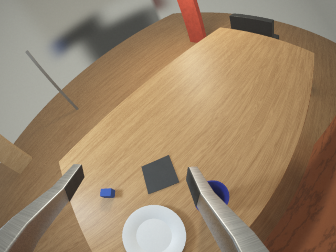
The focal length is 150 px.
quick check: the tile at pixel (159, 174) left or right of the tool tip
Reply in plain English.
Right, judging by the image.
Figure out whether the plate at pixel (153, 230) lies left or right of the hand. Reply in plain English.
I'd say right.
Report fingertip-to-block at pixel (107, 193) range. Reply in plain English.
That's about 16.3 inches.
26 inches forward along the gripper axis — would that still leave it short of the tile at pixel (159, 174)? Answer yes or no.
no
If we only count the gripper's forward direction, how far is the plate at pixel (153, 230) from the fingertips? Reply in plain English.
It's 6.5 inches.
